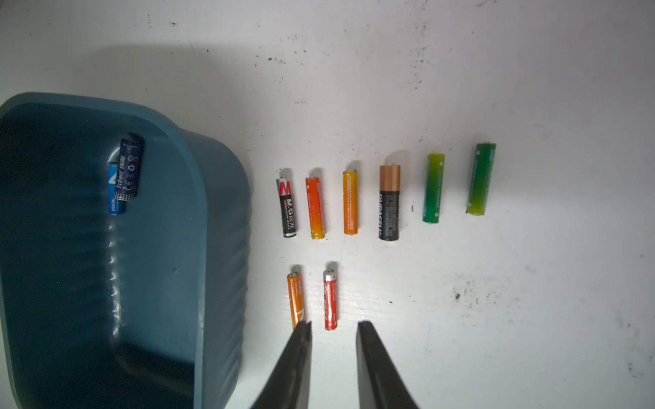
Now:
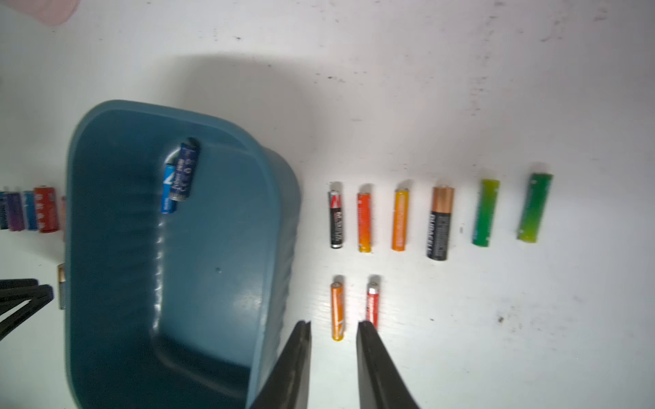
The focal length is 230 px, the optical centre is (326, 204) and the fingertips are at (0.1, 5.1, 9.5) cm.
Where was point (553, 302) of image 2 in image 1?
[507, 274]
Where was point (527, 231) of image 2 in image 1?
[474, 204]
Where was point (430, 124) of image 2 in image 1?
[373, 101]
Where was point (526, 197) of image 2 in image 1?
[472, 169]
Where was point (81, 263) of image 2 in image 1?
[16, 275]
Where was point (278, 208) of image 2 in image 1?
[205, 199]
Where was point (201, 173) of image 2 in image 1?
[147, 170]
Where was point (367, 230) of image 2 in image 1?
[319, 216]
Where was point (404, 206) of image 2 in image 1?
[353, 188]
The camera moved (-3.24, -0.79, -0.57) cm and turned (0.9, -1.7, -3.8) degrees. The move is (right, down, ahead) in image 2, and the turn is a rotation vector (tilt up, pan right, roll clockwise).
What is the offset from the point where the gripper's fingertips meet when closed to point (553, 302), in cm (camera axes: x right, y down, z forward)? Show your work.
Match in image 1: (507, 274)
Lens distortion: small
With the camera's turn undone = (507, 274) rotated by (-0.9, 1.7, 3.8) degrees = (514, 292)
Disparity in x = 514 - 553 = -39 px
Pixels from centre = 514 - 326 = 188 px
Depth = (focal length * move right - pixels from centre * move ahead) / disparity = (230 * (-3.24) - 188 * (-0.57)) / (-39) = (-745.2 - (-107.16)) / (-39) = -638.04 / (-39) = 16.4 cm
Right of the camera: about 16.3 cm
Down from the camera: about 6.6 cm
Offset = (right, down, depth) - fingertips = (16.3, 6.6, 16.4) - (0.1, 5.1, 9.5) = (16.2, 1.5, 6.9) cm
Between the fingers? no
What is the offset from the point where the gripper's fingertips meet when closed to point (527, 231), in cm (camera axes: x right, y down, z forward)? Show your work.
Match in image 1: (474, 204)
Lens distortion: small
With the camera's turn undone = (474, 204) rotated by (-0.9, 1.7, 3.8) degrees = (483, 218)
Disparity in x = 483 - 527 = -44 px
Pixels from centre = 483 - 326 = 157 px
Depth = (focal length * move right - pixels from centre * move ahead) / disparity = (230 * (-3.24) - 157 * (-0.57)) / (-44) = (-745.2 - (-89.49)) / (-44) = -655.71 / (-44) = 14.9 cm
Right of the camera = (x - centre x) * depth / focal length = (527 - 326) * 14.9 / 230 = 13.0 cm
Down from the camera = (y - centre y) * depth / focal length = (231 - 204) * 14.9 / 230 = 1.7 cm
Offset = (right, down, depth) - fingertips = (13.0, 1.7, 14.9) - (0.1, 5.1, 9.5) = (12.9, -3.4, 5.4) cm
Between the fingers? no
